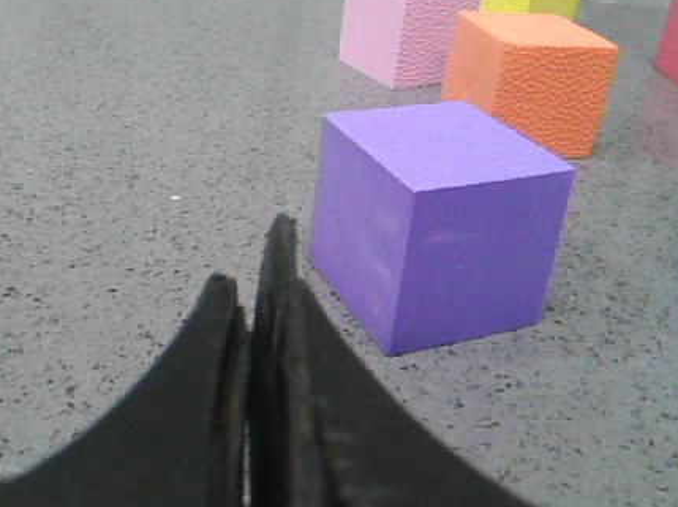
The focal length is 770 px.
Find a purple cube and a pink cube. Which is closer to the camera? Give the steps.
Purple cube: pixel (441, 207), depth ≈ 22.7 cm
Pink cube: pixel (399, 18), depth ≈ 46.3 cm
Depths: 22.7 < 46.3
Answer: purple cube
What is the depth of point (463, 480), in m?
0.069
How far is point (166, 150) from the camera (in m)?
0.372
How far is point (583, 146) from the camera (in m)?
0.398
